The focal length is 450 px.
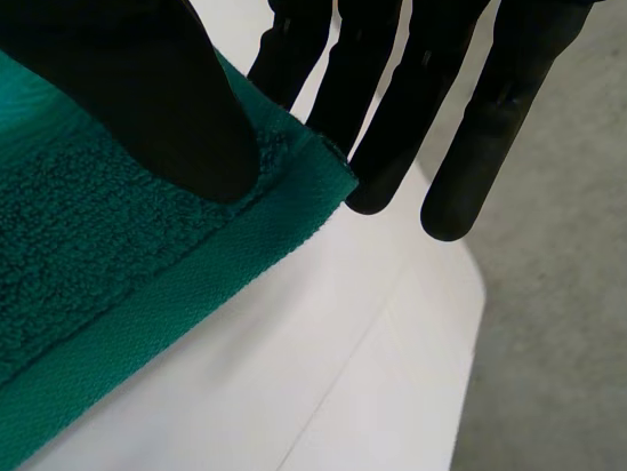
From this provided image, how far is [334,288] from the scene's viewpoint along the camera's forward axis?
327 mm

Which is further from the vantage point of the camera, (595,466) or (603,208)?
(595,466)

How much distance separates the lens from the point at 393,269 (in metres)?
0.415

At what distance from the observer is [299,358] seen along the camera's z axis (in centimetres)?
27.1

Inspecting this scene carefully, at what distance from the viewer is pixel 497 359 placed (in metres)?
0.665

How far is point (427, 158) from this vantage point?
1.989 feet

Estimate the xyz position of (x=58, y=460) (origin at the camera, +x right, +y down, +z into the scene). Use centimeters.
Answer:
(-9.0, 7.9, 15.8)

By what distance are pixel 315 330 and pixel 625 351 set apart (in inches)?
19.82

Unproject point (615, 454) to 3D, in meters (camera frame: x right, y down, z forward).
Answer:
(0.424, 0.308, 0.637)

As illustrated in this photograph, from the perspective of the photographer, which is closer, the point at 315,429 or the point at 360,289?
the point at 315,429

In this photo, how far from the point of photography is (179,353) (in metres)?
0.211

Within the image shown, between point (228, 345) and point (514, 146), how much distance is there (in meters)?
0.465

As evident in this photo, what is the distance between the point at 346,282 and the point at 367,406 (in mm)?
89

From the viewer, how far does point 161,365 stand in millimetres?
202

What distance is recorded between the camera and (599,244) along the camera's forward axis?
0.553 metres

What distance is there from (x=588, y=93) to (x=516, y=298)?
0.276 m

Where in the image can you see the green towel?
(74, 298)

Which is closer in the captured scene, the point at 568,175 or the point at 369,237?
the point at 369,237
